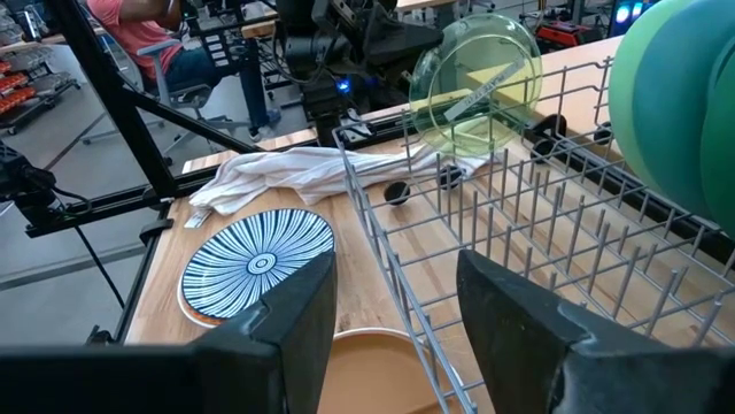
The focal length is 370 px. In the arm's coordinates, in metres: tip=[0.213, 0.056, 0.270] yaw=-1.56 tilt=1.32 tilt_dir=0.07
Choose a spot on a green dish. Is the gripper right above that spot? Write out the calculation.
Green dish: at (718, 148)
Where the gripper would land: below the picture
Offset right in the picture ≈ 0.271 m
Offset up in the picture ≈ 0.212 m
Picture right, in the arm's axes = (cos(yaw), sin(yaw)) = (cos(-1.56), sin(-1.56)) = (0.011, -1.000)
Picture up, in the arm's axes = (-sin(yaw), cos(yaw)) = (1.000, 0.011)
Move = offset right · picture right + offset up · picture up = 0.271 · (0.011, -1.000) + 0.212 · (1.000, 0.011) = (0.215, -0.269) m
Goal = tip + move = (0.213, 0.056) + (0.215, -0.269) = (0.428, -0.213) m
Distance to move = √(0.215² + (-0.269)²) = 0.344 m
Lined up (within 0.02 m)? 0.344 ≥ 0.02, so no
